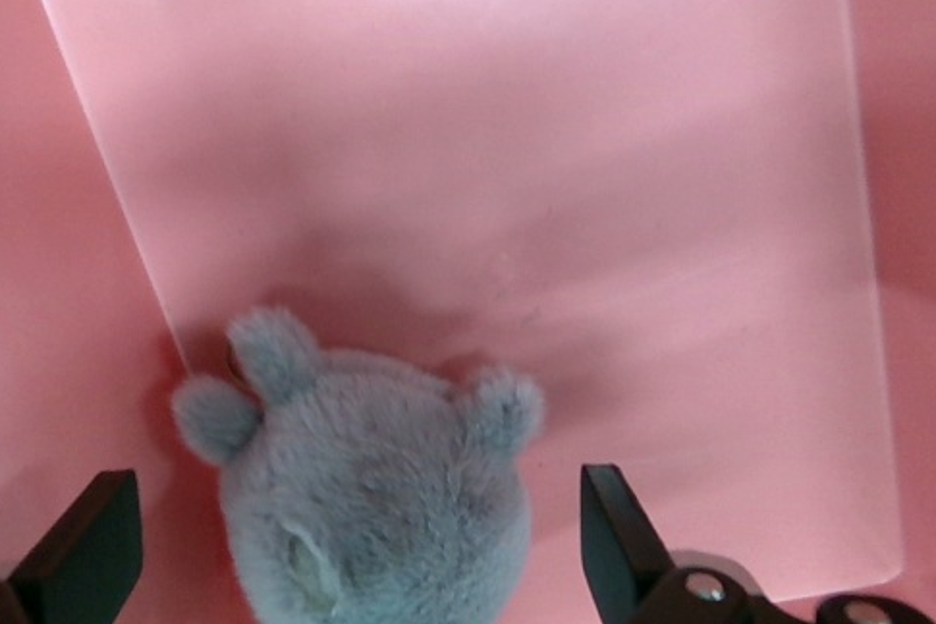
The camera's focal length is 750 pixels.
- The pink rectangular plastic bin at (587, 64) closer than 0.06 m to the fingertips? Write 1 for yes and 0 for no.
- 0
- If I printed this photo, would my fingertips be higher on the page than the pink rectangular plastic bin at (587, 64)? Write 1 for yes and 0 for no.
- 0
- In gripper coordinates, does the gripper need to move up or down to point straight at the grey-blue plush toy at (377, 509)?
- down
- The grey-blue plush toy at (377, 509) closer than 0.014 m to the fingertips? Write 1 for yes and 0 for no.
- 0
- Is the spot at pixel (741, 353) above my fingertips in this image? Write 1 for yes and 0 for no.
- 1
